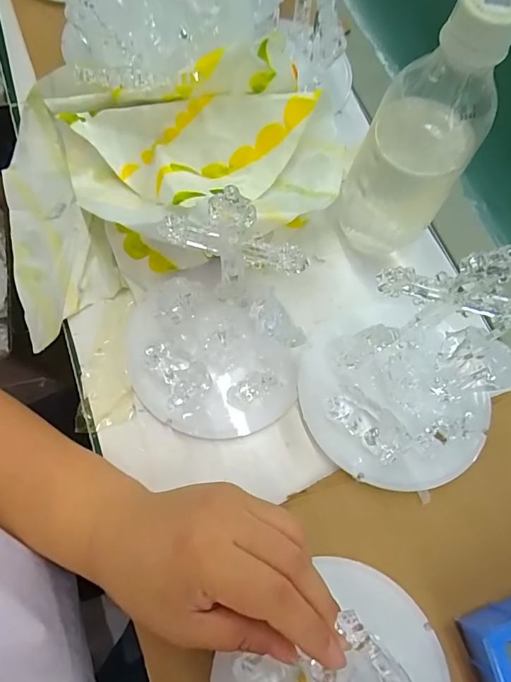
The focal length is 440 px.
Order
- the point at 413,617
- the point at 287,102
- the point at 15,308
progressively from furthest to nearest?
1. the point at 15,308
2. the point at 287,102
3. the point at 413,617

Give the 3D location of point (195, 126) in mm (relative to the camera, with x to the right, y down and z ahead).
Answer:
(-45, -161, 326)

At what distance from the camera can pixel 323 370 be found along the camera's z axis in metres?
0.294

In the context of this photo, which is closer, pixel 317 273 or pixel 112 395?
pixel 112 395

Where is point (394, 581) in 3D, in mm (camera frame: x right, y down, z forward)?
(83, 143, 260)

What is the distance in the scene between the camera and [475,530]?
27.8 centimetres

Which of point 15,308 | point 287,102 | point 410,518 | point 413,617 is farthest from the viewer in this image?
point 15,308

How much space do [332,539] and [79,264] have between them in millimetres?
254

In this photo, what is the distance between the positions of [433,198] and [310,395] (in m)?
0.148

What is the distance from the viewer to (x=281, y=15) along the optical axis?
410 mm

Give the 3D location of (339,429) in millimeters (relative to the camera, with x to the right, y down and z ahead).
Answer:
(55, 58, 285)

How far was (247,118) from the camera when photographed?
0.322 meters

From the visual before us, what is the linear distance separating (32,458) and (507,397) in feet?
1.033

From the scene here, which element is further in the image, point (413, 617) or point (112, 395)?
point (112, 395)

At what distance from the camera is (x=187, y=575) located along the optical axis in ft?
0.635

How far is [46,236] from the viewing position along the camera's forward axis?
340 mm

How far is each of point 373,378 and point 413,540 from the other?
0.104m

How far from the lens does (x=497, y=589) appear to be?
0.265 metres

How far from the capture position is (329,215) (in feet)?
1.158

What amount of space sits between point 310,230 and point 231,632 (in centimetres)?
27.6

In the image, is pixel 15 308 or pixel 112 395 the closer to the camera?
pixel 112 395

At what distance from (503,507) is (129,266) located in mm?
304

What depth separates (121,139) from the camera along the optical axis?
0.324 m
